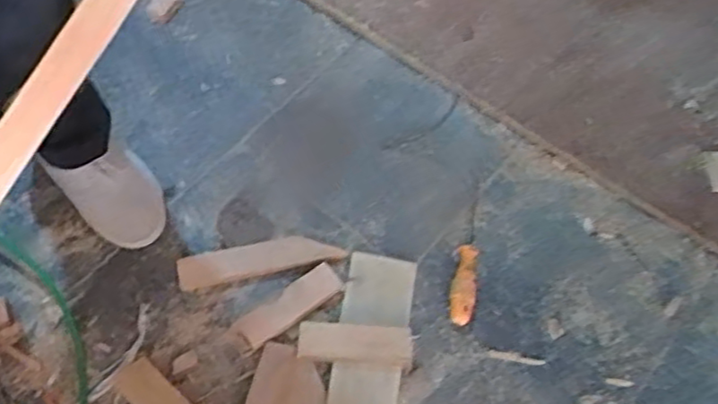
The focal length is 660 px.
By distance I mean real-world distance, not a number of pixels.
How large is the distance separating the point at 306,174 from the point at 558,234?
0.34 meters

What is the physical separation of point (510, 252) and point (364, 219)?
190mm

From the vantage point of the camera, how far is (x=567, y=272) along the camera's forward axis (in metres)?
0.82

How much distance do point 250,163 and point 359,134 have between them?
15.5cm

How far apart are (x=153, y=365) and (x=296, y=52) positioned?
19.12 inches

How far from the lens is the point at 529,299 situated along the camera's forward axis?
80.4cm

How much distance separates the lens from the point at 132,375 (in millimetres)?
744

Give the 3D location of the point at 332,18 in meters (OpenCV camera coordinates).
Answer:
(-0.040, -0.276, 0.996)

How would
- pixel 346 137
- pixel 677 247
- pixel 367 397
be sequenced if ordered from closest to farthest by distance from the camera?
pixel 367 397 → pixel 677 247 → pixel 346 137

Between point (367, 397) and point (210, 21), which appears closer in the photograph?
point (367, 397)

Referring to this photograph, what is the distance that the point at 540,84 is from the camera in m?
0.95

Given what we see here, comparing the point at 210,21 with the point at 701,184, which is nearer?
the point at 701,184

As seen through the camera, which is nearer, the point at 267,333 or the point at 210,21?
the point at 267,333

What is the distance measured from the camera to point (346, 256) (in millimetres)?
823

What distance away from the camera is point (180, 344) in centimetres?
76.9

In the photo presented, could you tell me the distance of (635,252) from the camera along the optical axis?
0.83m

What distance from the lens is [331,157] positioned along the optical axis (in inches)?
35.81

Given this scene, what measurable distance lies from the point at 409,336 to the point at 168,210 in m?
0.35

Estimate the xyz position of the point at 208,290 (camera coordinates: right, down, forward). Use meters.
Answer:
(-0.183, 0.108, 0.806)

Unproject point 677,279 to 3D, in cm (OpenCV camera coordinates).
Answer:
(39.2, 9.5, 81.6)

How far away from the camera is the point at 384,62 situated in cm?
96.0

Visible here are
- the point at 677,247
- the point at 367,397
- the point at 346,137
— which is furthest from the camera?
the point at 346,137

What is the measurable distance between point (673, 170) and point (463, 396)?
1.317 ft
